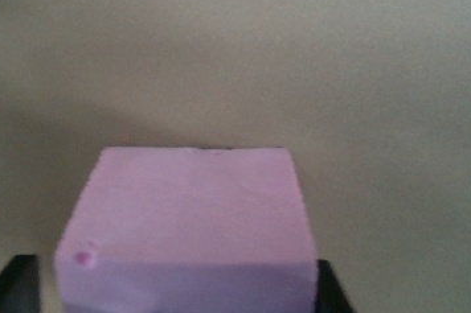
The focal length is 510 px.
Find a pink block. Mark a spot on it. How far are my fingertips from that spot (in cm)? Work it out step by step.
Where the fingertips would meet: at (171, 290), depth ~ 16.4 cm
Pink block: at (187, 256), depth ~ 11.5 cm
Forward = object depth - fingertip depth = 11.5 - 16.4 = -4.9 cm
Right of the fingertips ~ 0.7 cm
Down from the fingertips ~ -2.6 cm
Distance = sqrt(forward**2 + right**2 + down**2) = sqrt((-4.9)**2 + 0.7**2 + (-2.6)**2) = 5.6 cm
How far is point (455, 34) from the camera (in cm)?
15.4
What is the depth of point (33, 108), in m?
0.170
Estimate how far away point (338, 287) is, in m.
0.133
